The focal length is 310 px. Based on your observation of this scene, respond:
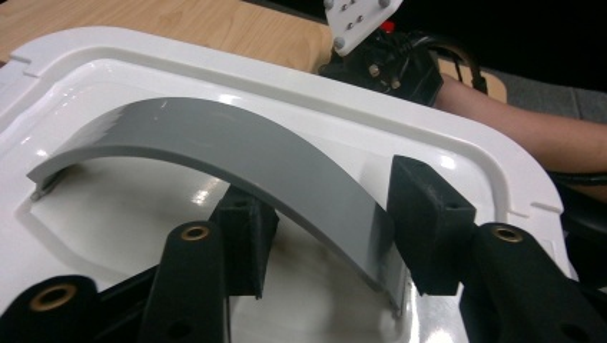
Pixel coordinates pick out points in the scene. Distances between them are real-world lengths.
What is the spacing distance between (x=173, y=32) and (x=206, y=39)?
0.139 ft

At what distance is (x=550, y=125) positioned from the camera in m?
0.25

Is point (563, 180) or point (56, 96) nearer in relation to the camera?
point (56, 96)

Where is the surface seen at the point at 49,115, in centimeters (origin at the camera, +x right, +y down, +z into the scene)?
(-11.4, -2.6, 13.9)

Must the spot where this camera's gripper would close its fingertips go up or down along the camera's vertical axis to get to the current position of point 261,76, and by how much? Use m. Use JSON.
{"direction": "up", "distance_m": 0.054}

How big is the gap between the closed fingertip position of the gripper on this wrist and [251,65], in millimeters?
82

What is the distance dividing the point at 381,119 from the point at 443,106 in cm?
13.3

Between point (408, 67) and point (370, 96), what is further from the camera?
point (408, 67)

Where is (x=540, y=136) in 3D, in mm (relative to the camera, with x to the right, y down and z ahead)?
(193, -29, 252)

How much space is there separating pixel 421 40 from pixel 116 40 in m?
0.17

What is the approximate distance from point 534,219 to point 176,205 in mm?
137

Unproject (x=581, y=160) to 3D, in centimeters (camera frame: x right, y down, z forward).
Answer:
(23.4, -0.9, 25.9)

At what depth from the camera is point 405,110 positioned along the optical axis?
15.1 centimetres

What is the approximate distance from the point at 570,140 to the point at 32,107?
360 millimetres

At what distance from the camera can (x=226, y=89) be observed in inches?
6.13

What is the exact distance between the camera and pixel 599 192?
273 millimetres

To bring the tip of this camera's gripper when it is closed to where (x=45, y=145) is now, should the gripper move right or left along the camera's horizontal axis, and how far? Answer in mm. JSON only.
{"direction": "left", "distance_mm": 120}

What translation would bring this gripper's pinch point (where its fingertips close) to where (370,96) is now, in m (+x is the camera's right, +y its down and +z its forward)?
(0.023, -0.045, 0.040)

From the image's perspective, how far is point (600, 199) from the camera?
28.4 cm

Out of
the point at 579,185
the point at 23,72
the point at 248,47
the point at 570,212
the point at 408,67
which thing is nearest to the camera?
the point at 23,72

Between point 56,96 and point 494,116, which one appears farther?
point 494,116

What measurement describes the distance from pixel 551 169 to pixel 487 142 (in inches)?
7.17

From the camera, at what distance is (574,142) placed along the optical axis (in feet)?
0.83

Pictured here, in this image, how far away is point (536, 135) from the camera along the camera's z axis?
0.25m

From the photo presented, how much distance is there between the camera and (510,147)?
145 mm

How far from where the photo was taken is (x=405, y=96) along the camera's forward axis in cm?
21.5

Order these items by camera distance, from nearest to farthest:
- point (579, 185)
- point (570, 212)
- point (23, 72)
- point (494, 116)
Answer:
1. point (23, 72)
2. point (494, 116)
3. point (579, 185)
4. point (570, 212)
